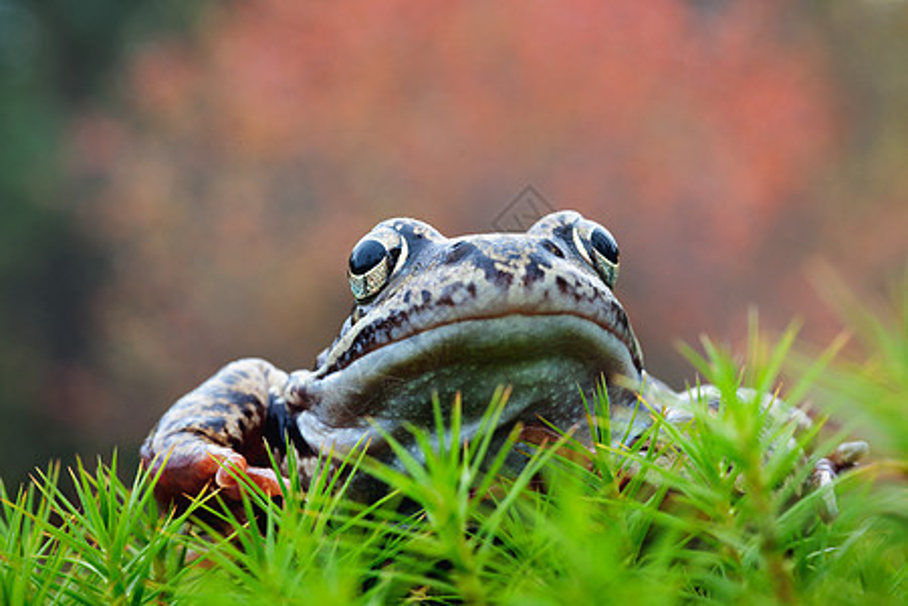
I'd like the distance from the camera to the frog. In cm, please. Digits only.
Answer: 10.9
